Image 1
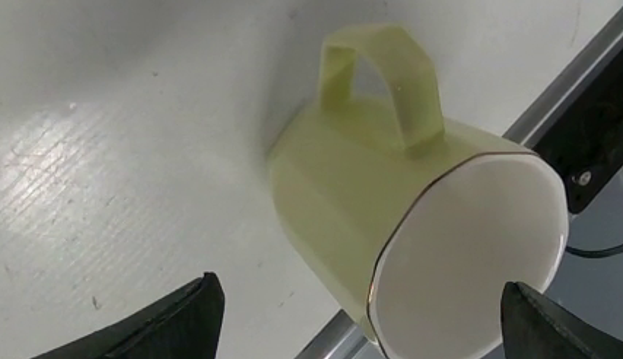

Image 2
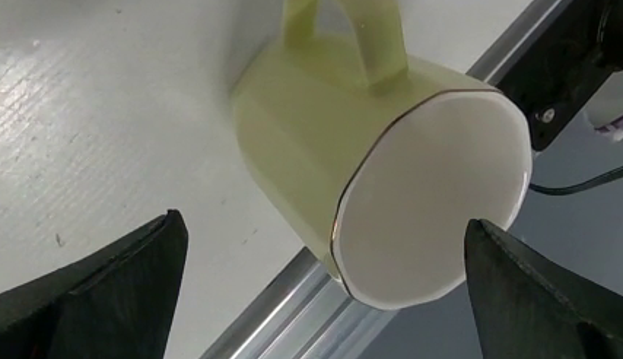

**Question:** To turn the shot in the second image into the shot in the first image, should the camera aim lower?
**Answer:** no

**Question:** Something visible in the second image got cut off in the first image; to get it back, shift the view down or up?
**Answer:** down

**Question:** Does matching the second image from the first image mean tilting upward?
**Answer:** no

